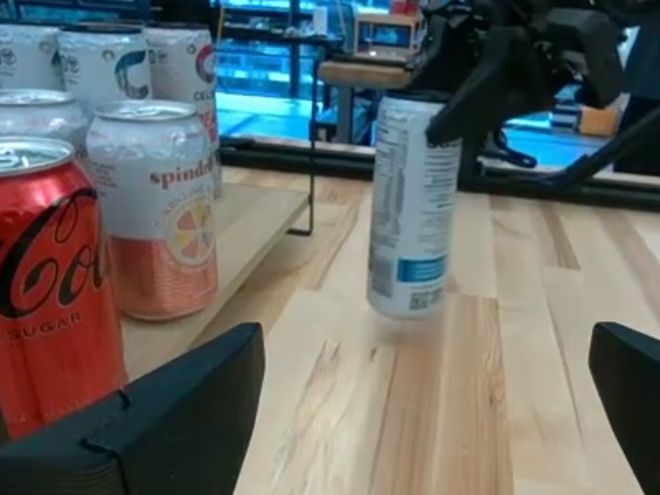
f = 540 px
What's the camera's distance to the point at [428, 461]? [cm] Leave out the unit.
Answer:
29.4
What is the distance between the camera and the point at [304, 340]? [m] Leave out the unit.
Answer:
0.403
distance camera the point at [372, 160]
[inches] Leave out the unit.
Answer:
31.5
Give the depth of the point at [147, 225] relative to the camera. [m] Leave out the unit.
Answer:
0.303
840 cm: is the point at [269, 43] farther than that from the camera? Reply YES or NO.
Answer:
NO
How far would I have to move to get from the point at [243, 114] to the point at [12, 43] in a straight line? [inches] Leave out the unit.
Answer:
144.6
